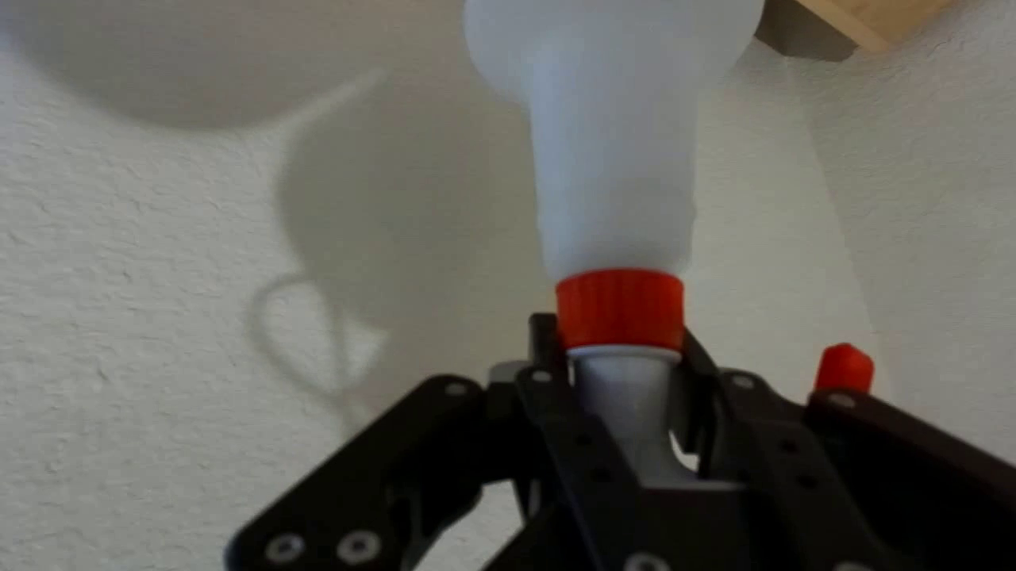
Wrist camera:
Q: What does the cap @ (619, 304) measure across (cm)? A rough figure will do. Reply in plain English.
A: The span of the cap @ (619, 304) from edge to edge is 2 centimetres.
